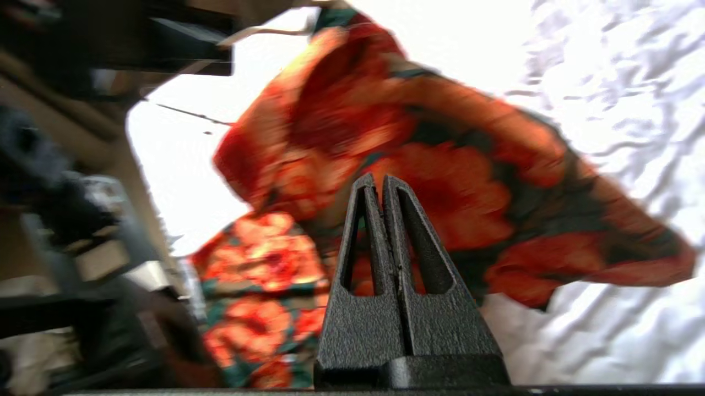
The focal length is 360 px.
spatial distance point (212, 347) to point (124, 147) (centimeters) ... 125.2
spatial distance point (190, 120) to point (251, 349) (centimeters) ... 45.4
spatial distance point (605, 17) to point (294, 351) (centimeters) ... 82.9
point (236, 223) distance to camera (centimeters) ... 60.2
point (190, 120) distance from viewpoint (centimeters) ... 70.4
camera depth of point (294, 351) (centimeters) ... 52.0
